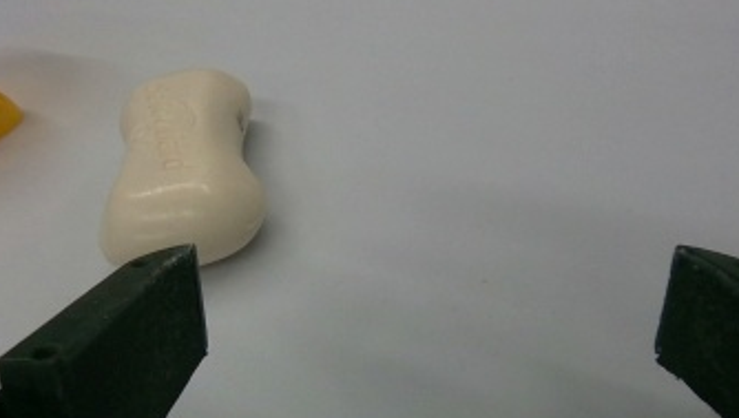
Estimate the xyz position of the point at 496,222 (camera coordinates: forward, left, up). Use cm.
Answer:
(15.5, -4.2, -0.4)

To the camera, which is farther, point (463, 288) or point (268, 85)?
point (268, 85)

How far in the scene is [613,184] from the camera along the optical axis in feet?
0.522

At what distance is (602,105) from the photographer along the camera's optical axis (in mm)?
189

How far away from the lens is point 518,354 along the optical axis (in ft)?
0.406

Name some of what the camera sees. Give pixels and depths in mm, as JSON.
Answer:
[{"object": "counter", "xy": [536, 131], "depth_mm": 183}, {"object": "soap bar", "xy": [184, 164], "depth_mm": 151}]

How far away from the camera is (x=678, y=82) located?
0.192 metres

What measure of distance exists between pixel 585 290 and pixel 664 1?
0.185 meters

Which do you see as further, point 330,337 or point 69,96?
point 69,96

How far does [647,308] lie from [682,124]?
85mm

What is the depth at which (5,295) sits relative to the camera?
0.536ft

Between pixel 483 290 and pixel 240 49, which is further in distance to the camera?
pixel 240 49

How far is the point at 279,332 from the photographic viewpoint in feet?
0.455

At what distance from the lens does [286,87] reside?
0.748ft

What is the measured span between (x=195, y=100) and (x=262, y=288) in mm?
75

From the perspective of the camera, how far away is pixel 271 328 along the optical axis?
140 mm

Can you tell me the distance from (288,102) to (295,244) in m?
0.084

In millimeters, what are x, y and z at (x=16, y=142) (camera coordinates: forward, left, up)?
(227, 162, 30)
